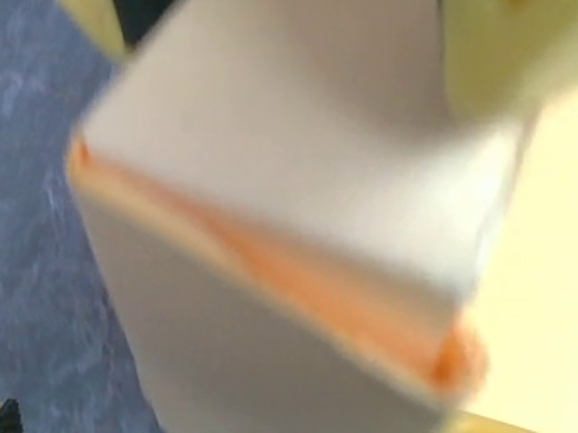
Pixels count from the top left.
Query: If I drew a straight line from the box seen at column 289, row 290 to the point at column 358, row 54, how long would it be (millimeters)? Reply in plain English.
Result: Just about 23 mm.
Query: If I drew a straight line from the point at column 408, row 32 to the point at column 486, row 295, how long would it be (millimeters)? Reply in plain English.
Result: Just about 118 mm.
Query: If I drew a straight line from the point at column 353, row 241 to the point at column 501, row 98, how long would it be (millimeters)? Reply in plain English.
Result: Just about 15 mm.
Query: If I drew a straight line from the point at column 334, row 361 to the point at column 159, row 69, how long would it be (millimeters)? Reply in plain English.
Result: Just about 32 mm.
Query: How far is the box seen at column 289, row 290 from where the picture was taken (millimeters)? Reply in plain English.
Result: That's 58 mm.
